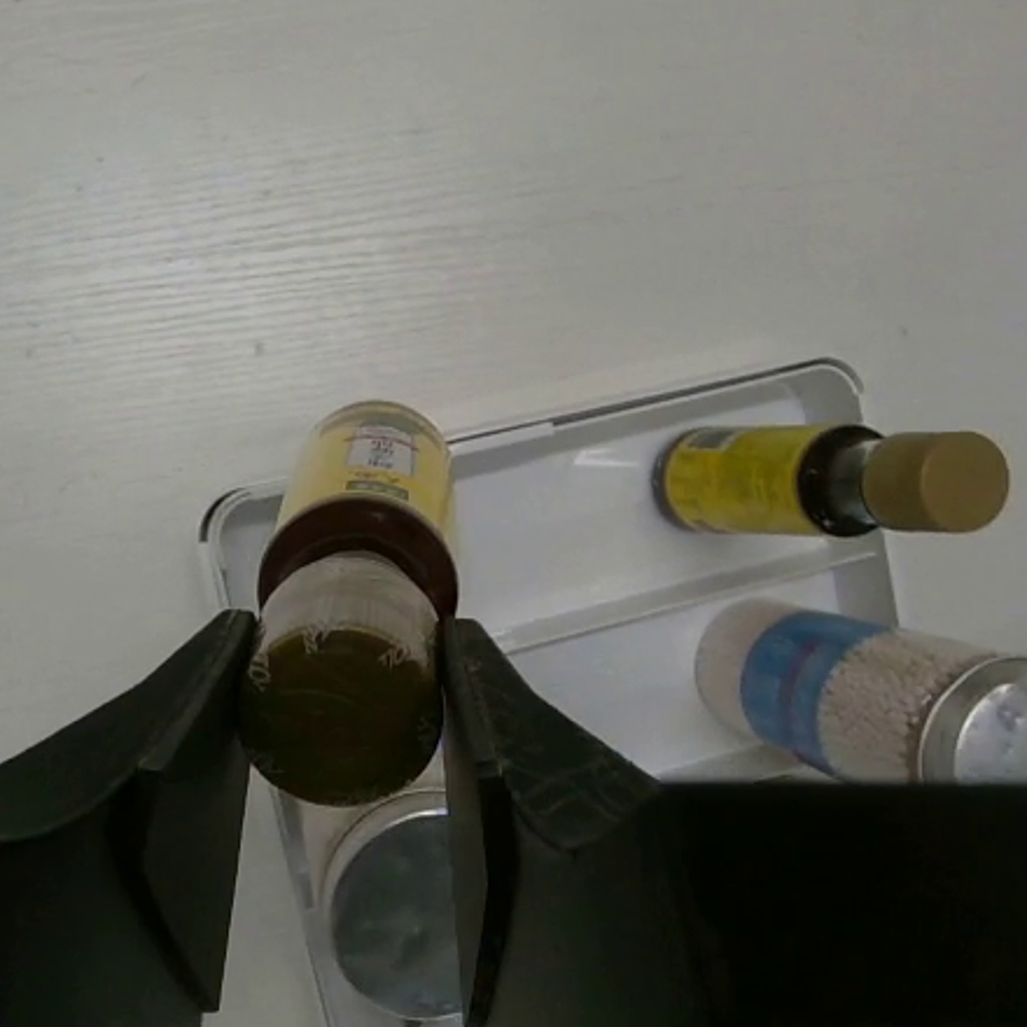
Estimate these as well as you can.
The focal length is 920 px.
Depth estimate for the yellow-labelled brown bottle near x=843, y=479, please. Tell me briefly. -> Around 0.279 m.
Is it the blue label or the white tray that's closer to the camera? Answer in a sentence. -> That's the blue label.
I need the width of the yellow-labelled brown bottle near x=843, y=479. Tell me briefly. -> 0.034 m
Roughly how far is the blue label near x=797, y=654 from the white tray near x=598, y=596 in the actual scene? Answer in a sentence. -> I get 0.084 m.
